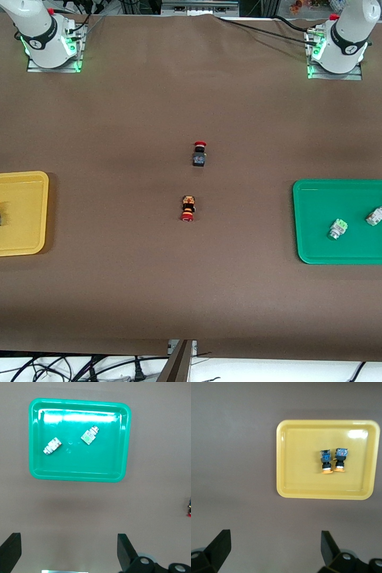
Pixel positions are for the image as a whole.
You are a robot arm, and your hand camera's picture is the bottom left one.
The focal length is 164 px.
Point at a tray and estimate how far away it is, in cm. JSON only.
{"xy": [112, 460], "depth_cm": 58.8}
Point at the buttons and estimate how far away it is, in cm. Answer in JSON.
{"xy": [52, 446], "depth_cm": 54.3}
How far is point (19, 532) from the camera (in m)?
0.64
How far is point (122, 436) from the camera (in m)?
0.56
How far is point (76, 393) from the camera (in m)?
0.54
